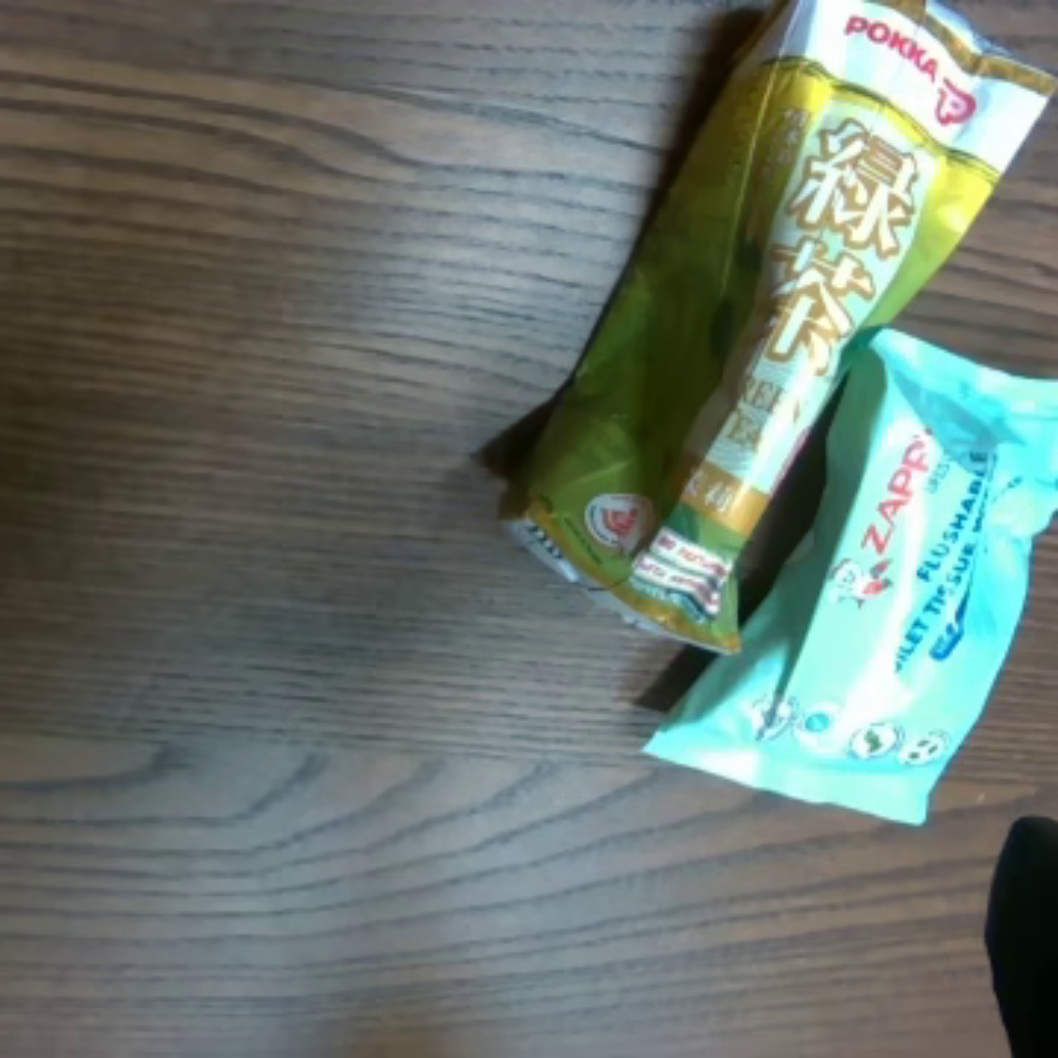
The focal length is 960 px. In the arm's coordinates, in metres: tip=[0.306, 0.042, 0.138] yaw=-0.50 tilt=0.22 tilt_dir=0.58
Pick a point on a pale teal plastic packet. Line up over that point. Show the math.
Pale teal plastic packet: pixel (827, 718)
Where the gripper would land: (409, 512)
Offset right in the image ≈ 0.100 m
Offset up in the image ≈ -0.046 m
Image right, in the arm's axes = (cos(yaw), sin(yaw)) = (cos(-0.50), sin(-0.50)) = (0.878, -0.479)
Image up, in the arm's axes = (-sin(yaw), cos(yaw)) = (0.479, 0.878)
Move = offset right × image right + offset up × image up = 0.100 × (0.878, -0.479) + (-0.046) × (0.479, 0.878) = (0.066, -0.088) m
Goal = tip + move = (0.306, 0.042) + (0.066, -0.088) = (0.372, -0.046) m
Distance to move = √(0.066² + (-0.088)²) = 0.110 m
Already lined up (within 0.02 m)? 0.110 ≥ 0.02, so no
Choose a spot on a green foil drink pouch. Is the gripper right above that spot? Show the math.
Green foil drink pouch: pixel (871, 119)
Where the gripper would land: (409, 512)
Offset right in the image ≈ 0.082 m
Offset up in the image ≈ 0.086 m
Image right, in the arm's axes = (cos(yaw), sin(yaw)) = (cos(-0.50), sin(-0.50)) = (0.878, -0.479)
Image up, in the arm's axes = (-sin(yaw), cos(yaw)) = (0.479, 0.878)
Move = offset right × image right + offset up × image up = 0.082 × (0.878, -0.479) + 0.086 × (0.479, 0.878) = (0.113, 0.036) m
Goal = tip + move = (0.306, 0.042) + (0.113, 0.036) = (0.419, 0.078) m
Distance to move = √(0.113² + 0.036²) = 0.119 m
Lined up (within 0.02 m)? 0.119 ≥ 0.02, so no
